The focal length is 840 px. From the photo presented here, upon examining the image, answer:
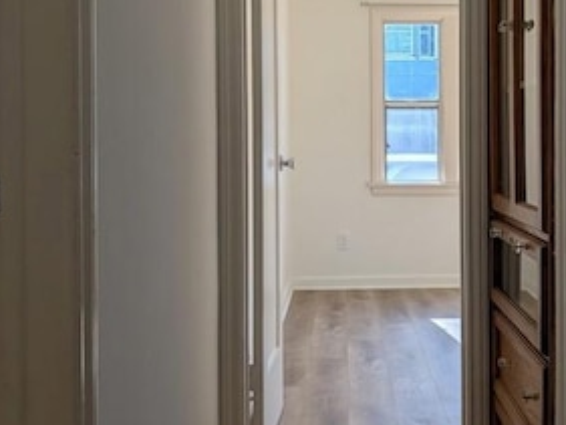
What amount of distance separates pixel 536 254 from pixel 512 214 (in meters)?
0.30

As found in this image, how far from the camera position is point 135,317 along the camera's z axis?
64.9 inches

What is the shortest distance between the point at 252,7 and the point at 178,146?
3.15 ft

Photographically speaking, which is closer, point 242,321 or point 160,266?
point 160,266

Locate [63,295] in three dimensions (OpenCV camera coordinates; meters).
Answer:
(-0.31, 0.12, 1.27)

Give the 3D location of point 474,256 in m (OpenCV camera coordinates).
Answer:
(0.62, 0.14, 2.67)

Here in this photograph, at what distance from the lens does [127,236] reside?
1573 millimetres

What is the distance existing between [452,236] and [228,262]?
3793mm

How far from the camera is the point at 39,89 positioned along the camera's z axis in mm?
1243

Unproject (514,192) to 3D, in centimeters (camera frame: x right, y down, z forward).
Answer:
(65, -6, 229)

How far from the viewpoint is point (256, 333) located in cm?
288

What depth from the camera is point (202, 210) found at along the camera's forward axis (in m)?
2.43

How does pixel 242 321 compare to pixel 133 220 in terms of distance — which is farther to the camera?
pixel 242 321

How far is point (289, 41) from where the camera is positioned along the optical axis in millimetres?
5881

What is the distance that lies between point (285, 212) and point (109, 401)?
334cm

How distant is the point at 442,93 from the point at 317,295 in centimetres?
175

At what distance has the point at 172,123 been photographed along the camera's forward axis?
2.00m

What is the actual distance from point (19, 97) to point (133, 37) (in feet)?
1.35

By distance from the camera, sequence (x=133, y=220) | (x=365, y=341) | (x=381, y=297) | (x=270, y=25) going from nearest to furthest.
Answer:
(x=133, y=220)
(x=270, y=25)
(x=365, y=341)
(x=381, y=297)

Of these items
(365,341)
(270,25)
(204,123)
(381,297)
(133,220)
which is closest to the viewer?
(133,220)

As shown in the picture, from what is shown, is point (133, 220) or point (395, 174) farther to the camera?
point (395, 174)

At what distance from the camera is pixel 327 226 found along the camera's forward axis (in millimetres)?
6263

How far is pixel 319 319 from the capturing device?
5239 mm
